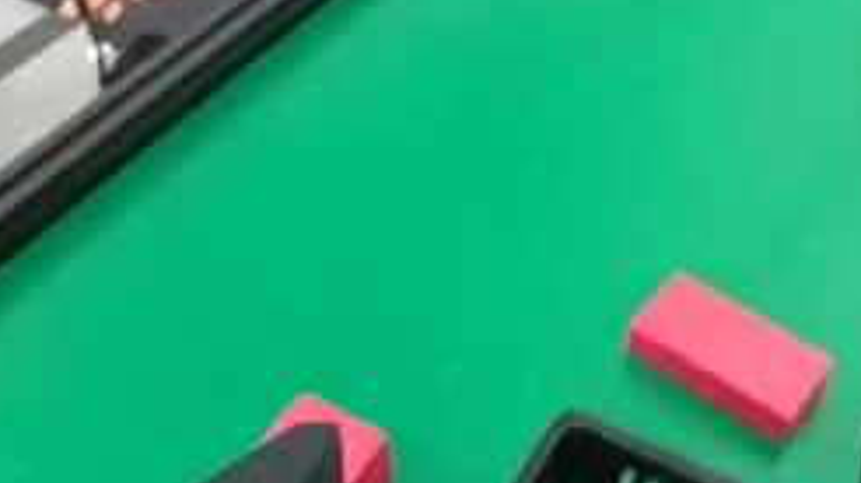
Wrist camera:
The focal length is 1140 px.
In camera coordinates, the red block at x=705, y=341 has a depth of three hundred seventy-eight millimetres.
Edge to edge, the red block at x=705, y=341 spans thirty-two millimetres.
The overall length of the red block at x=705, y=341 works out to sixty-three millimetres.
